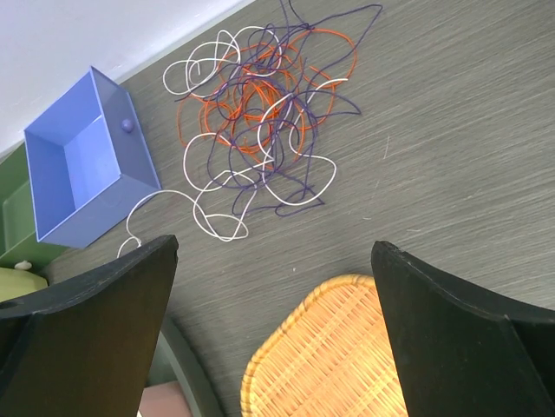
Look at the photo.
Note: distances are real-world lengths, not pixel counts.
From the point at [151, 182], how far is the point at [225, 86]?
Best guess: 6.9 inches.
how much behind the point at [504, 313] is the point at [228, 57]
Approximately 17.1 inches.
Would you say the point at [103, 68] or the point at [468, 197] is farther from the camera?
The point at [103, 68] lies farther out.
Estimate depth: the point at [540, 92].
Somewhere near 12.5 inches.
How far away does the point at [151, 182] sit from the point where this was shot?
18.7 inches, roughly.
